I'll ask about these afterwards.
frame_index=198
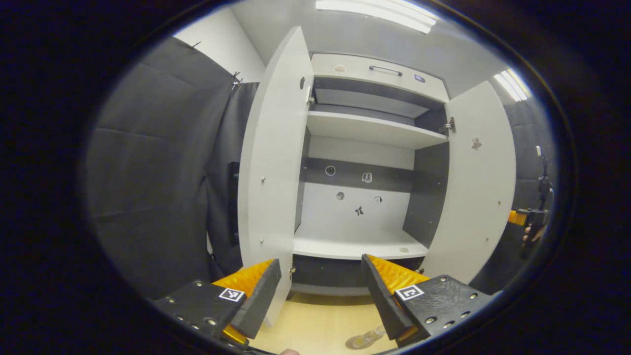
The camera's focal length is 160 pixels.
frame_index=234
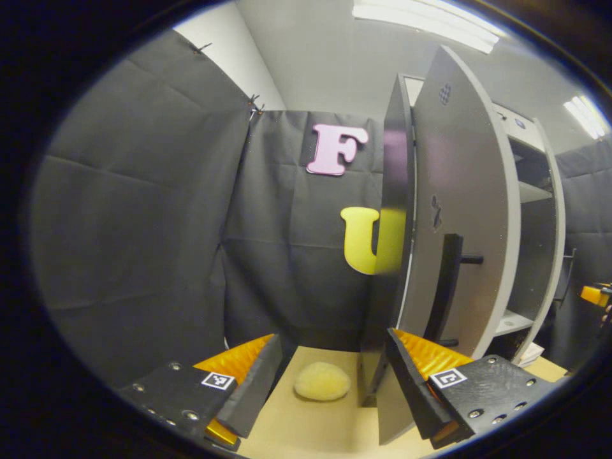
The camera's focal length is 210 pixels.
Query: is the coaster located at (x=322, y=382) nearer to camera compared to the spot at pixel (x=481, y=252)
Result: no
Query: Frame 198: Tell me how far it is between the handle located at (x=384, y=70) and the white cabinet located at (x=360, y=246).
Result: about 719 mm
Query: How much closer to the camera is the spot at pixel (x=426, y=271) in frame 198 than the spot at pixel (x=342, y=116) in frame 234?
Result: 657 mm
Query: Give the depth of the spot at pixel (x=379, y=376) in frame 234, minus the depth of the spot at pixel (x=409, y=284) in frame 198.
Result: 293 mm
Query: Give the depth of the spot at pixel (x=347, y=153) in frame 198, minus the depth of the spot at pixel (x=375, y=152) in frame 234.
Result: -275 mm
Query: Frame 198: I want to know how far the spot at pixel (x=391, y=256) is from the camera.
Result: about 421 mm
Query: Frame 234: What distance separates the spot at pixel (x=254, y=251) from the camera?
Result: about 892 mm
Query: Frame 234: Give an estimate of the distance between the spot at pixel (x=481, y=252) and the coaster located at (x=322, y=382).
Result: about 755 mm
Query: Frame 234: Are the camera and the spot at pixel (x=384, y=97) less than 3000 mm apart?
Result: yes
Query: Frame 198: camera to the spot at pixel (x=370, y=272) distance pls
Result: about 105 mm
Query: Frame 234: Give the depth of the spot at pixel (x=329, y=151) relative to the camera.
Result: about 972 mm
